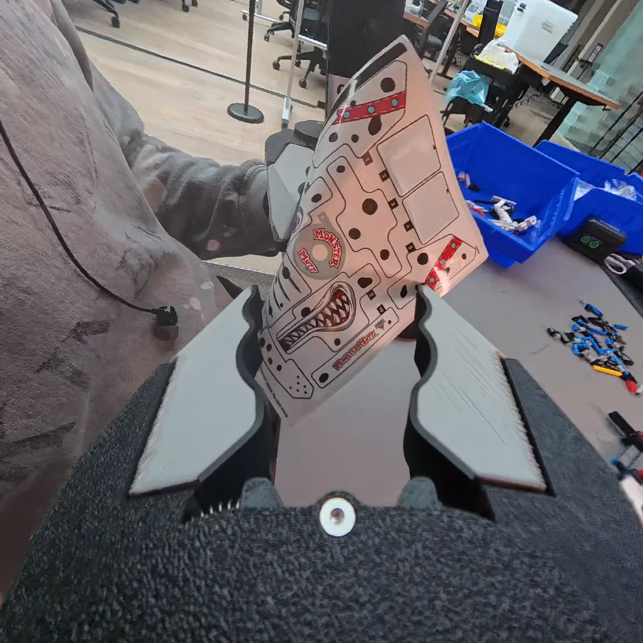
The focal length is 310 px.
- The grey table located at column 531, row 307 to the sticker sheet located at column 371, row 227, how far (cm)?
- 40.8cm
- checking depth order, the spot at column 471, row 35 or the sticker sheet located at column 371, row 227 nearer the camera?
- The sticker sheet located at column 371, row 227
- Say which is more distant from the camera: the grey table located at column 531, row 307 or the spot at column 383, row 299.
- The grey table located at column 531, row 307
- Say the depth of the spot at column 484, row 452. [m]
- 0.064m
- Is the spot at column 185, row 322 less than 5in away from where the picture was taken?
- No
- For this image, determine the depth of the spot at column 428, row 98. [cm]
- 11.2cm
